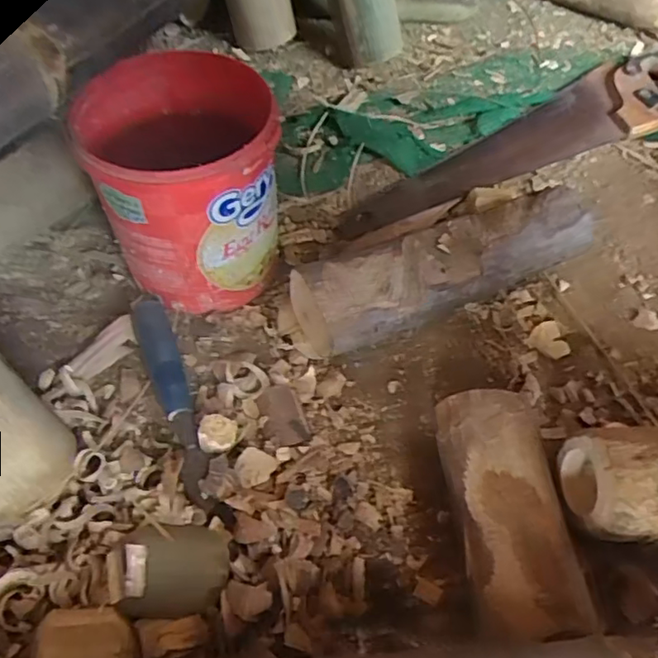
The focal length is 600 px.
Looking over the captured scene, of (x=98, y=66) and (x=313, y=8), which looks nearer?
(x=98, y=66)

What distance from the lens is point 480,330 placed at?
514 mm

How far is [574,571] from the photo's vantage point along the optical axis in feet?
1.151

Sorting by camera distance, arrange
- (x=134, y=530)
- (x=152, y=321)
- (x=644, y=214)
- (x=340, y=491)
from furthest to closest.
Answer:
(x=644, y=214)
(x=152, y=321)
(x=340, y=491)
(x=134, y=530)

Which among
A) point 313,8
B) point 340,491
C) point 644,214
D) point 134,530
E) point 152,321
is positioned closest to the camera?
point 134,530

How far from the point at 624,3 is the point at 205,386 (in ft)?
2.529

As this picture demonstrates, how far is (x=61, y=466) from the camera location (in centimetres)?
38.3

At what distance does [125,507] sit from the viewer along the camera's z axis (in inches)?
15.43

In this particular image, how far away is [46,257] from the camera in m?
0.531

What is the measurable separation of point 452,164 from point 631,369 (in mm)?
274

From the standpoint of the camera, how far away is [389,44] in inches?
29.22

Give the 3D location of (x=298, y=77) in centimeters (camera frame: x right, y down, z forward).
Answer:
(-3.7, -30.3, 72.0)

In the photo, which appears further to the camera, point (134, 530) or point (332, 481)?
point (332, 481)

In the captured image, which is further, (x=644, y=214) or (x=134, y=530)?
(x=644, y=214)

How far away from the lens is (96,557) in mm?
361

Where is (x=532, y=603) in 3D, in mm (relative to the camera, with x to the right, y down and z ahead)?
(116, 155, 339)

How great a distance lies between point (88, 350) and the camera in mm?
458

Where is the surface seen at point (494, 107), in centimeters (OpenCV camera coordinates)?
(19.0, -25.4, 68.4)

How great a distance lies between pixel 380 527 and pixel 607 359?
244 mm

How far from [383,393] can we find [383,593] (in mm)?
145

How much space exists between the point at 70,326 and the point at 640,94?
663 millimetres

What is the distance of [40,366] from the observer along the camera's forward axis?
46.0cm

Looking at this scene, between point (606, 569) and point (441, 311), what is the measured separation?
0.703 ft
